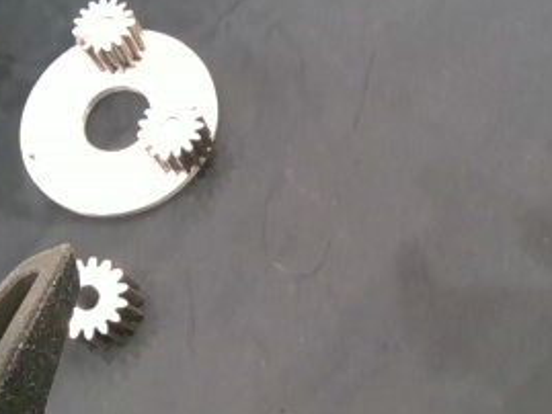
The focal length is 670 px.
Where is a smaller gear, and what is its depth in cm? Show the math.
Location: (107, 29)
Opposite edges: (87, 8), (136, 63)
Size in pixels = sqrt((136 - 87)^2 + (63 - 8)^2) = 74 px
Actual size: about 4.8 cm
Distance from the camera = focal length * actual size / size in pixels = 670 * 4.8 / 74 = 43.5 cm
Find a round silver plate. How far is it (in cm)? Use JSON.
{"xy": [107, 183], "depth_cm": 43.9}
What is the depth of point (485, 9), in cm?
44.1
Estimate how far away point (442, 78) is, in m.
0.432
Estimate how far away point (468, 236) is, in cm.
40.2
